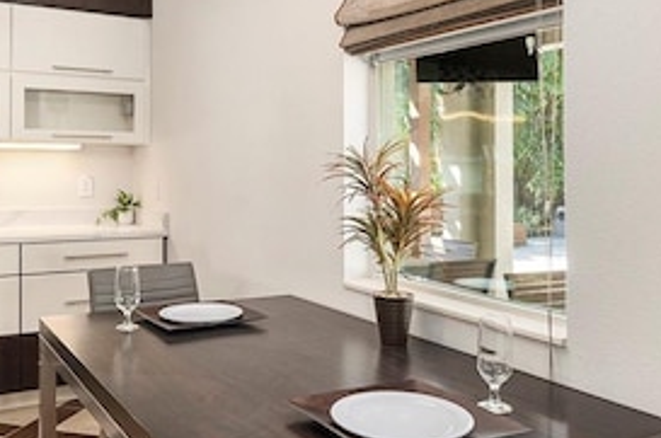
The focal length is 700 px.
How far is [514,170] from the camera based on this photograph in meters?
1.97

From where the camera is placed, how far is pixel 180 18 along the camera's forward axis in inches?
141

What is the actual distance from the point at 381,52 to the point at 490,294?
2.80 feet

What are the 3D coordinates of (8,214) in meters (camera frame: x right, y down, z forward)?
(-1.85, -0.04, 3.88)

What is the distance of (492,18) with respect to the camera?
1.83m

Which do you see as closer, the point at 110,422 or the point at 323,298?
the point at 110,422

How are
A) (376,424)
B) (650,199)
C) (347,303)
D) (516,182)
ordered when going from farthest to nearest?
(347,303), (516,182), (650,199), (376,424)

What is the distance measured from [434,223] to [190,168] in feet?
6.12

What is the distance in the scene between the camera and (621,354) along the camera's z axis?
5.07 ft

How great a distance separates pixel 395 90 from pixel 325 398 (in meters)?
1.29

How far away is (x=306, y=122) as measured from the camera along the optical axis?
255 centimetres

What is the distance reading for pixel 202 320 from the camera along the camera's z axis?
193cm

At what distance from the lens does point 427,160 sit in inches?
89.6

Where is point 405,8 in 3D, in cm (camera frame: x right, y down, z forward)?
(22, -62, 201)

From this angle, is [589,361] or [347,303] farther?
[347,303]

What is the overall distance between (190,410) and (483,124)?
3.97ft

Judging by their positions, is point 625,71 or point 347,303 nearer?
point 625,71

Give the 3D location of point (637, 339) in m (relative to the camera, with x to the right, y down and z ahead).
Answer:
(0.63, 0.24, 1.51)

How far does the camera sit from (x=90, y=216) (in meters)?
4.11

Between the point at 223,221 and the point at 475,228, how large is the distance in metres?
1.41

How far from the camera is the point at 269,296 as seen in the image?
2.70 m

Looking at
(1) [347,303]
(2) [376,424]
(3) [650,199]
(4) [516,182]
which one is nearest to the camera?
(2) [376,424]

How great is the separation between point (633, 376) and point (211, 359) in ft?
3.02
